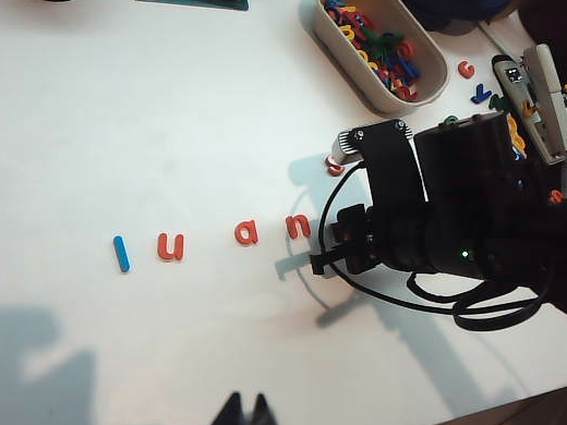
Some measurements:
<question>Which has the larger distance to the camera, point column 333, row 84 or point column 135, row 314?</question>
<answer>Point column 333, row 84.</answer>
<question>Of point column 480, row 249 and point column 15, row 26, which sits deeper in the scene?</question>
<answer>Point column 15, row 26.</answer>
<question>What is the depth value of point column 261, row 349?</question>
<answer>0.449 m.</answer>
